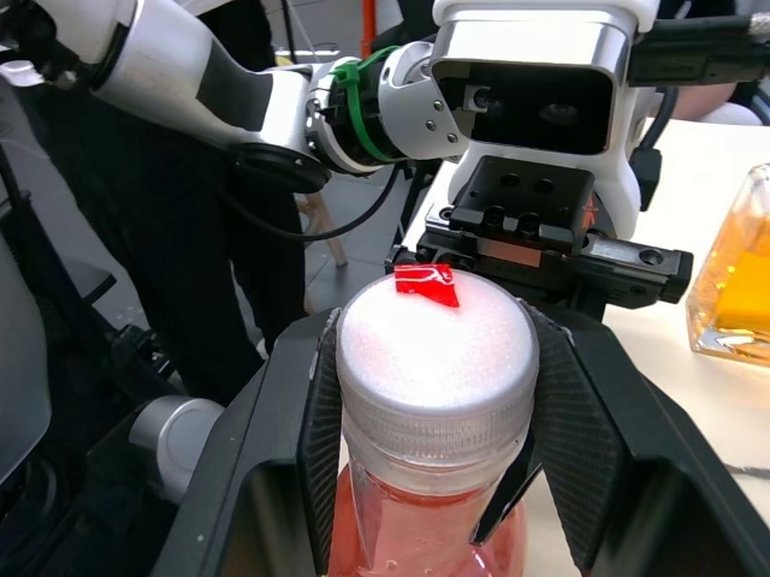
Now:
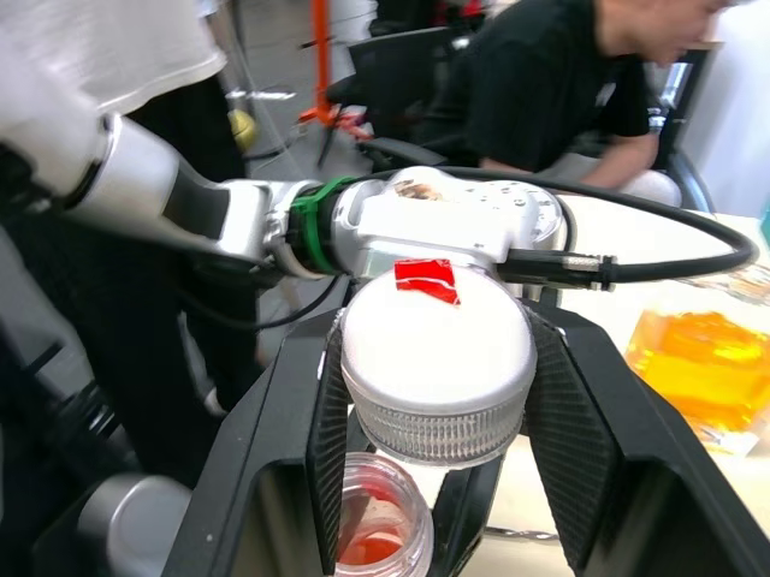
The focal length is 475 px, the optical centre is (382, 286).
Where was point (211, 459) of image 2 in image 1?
on the gripper
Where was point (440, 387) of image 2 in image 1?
moved
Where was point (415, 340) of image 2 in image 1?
moved
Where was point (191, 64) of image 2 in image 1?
out of view
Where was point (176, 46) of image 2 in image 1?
out of view
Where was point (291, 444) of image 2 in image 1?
on the gripper
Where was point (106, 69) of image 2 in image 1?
out of view
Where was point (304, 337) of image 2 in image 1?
on the gripper
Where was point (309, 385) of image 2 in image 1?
on the gripper
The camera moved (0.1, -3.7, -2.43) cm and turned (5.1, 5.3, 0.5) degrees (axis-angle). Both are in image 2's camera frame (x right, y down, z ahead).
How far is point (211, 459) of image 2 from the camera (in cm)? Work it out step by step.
In image 1: it moves with the camera, so can't triangulate
Depth by eye ~ 6.1 cm
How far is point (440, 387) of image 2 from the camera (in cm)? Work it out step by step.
In image 1: it moved, so can't triangulate
Depth by eye ~ 7.4 cm
